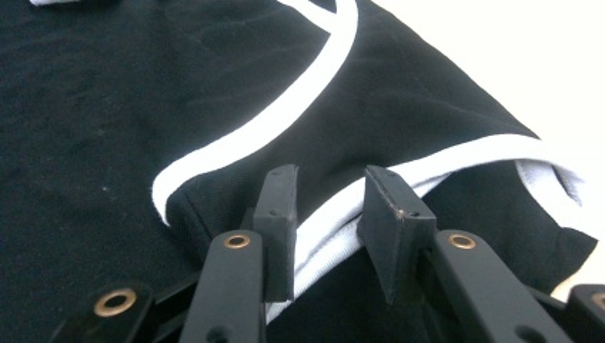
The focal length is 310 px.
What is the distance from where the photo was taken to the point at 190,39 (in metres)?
0.171

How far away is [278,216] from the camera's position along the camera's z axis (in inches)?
2.83

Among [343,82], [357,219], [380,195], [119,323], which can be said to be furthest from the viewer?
[343,82]

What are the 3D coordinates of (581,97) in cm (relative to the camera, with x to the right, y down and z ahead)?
(14.8, -3.9, 16.3)

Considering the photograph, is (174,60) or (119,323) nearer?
(119,323)

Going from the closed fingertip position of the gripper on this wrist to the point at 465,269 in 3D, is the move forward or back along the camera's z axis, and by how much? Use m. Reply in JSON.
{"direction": "back", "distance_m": 0.052}

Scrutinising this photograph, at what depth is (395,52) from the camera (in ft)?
0.554

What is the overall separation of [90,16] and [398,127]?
0.613 ft

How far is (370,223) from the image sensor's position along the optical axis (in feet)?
0.301

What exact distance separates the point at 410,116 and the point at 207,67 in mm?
105

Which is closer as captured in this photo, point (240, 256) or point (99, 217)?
point (240, 256)

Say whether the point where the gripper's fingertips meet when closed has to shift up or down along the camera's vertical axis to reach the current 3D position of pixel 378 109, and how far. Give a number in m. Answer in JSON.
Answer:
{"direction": "up", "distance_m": 0.036}

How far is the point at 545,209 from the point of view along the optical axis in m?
0.118

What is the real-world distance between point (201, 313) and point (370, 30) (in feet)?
0.561

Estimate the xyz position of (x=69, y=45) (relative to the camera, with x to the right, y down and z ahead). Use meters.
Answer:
(-0.131, -0.071, 0.173)

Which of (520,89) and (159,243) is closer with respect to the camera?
(159,243)

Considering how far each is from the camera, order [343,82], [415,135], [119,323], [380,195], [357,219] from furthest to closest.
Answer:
[343,82] > [415,135] > [357,219] > [380,195] > [119,323]

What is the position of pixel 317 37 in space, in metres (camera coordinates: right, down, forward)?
(0.009, -0.074, 0.171)

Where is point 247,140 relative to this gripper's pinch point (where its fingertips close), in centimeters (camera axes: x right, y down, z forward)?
(-3.1, -1.9, 1.6)

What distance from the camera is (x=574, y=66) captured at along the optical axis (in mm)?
175

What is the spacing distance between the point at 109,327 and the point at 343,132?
0.107m

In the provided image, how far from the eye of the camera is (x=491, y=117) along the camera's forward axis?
14.3 centimetres

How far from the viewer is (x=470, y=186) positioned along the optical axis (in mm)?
128

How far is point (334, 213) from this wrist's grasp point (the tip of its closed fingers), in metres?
0.015

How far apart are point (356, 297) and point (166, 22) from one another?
176 mm

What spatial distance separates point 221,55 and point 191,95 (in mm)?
32

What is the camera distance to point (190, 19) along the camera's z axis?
0.180 metres
